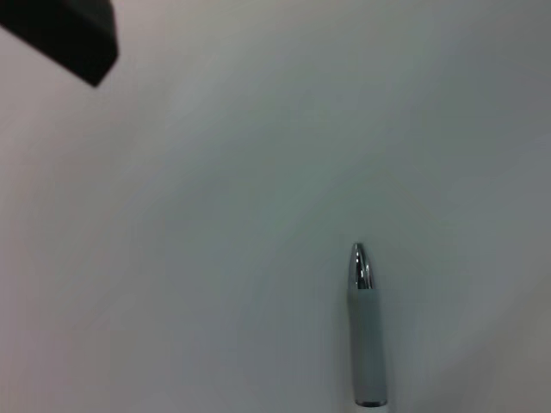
**In this picture, how far from the camera is the grey pen at (366,336)?
A: 687 millimeters
B: 194 millimeters
C: 296 millimeters
D: 450 millimeters**
B

**From this vantage point, how far off is point (264,278)?
A: 132 millimeters
B: 201 millimeters**
B

**i need the depth for point (415,174)
A: 1399 millimeters
B: 724 millimeters
C: 374 millimeters
D: 194 millimeters**
D

**How much distance separates the camera from point (190,392)?
A: 124 millimeters
B: 75 millimeters
C: 204 millimeters
D: 45 millimeters**
C

**please estimate depth for point (528,333)
A: 94 millimeters
B: 186 millimeters
C: 47 millimeters
D: 24 millimeters**
B

**So how far away from us is point (275,21) in this picture?
A: 95 millimeters
B: 204 millimeters**
B

